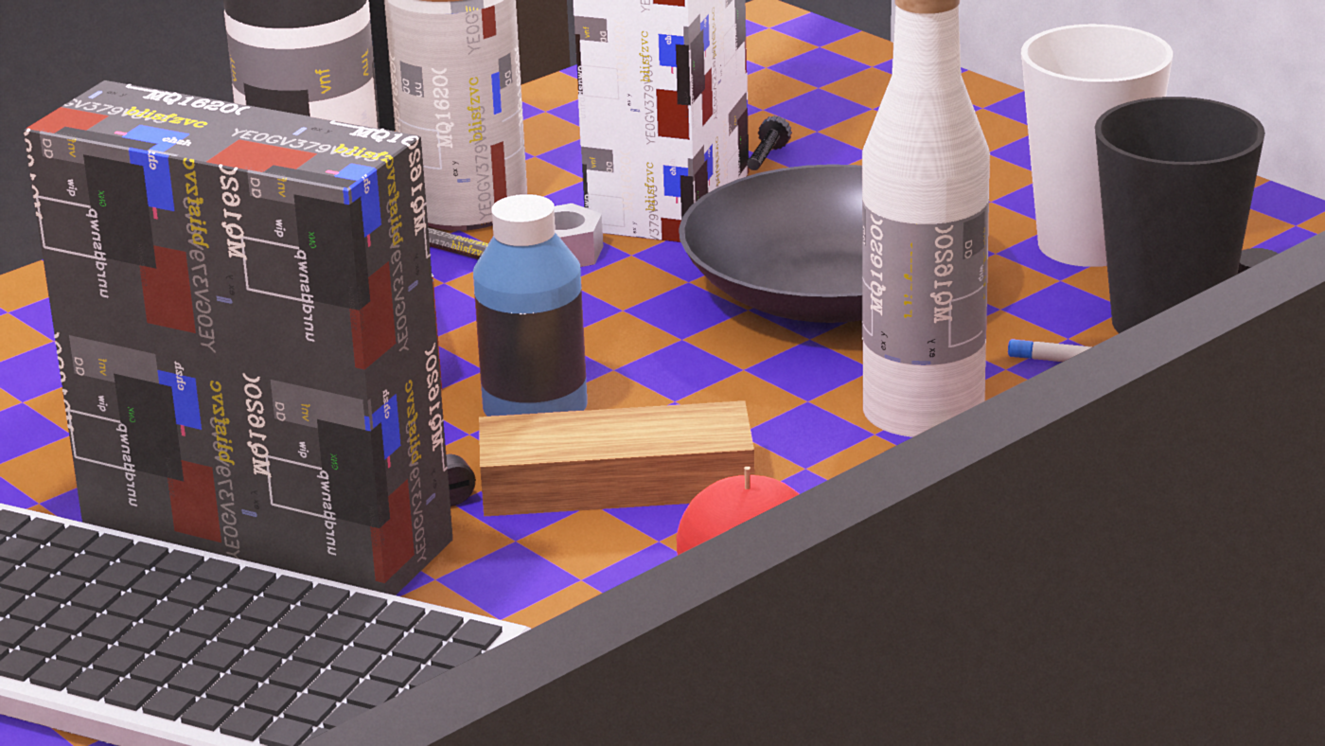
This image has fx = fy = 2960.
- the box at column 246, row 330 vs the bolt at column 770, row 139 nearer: box
